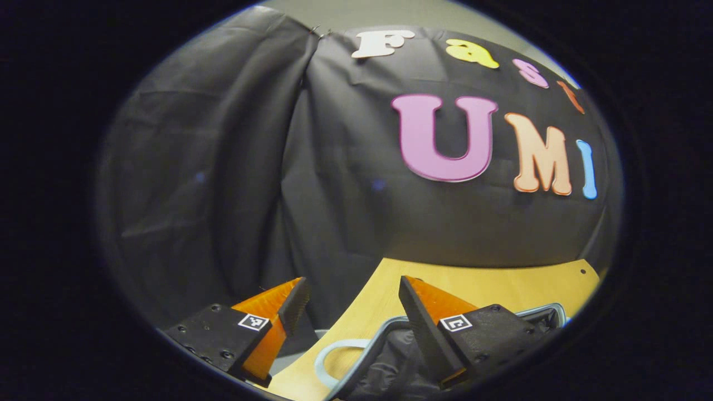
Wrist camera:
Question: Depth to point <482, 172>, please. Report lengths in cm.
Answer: ~41.2 centimeters.

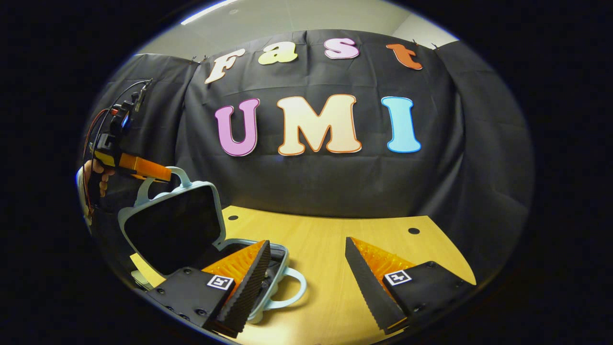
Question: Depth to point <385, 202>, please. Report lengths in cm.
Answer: ~65.5 centimeters.

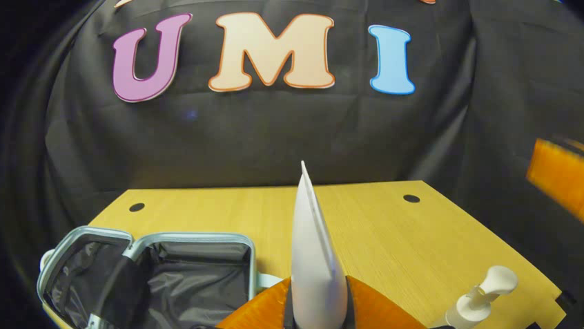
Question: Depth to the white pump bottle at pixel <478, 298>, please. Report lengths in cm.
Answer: ~10.6 centimeters.

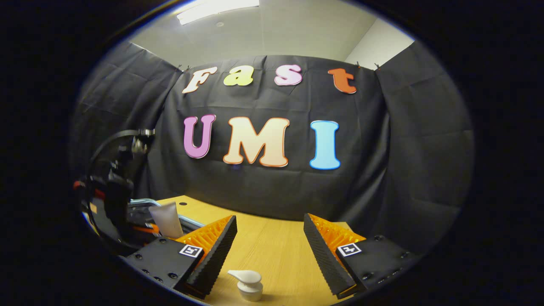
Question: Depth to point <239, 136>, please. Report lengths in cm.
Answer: ~76.3 centimeters.

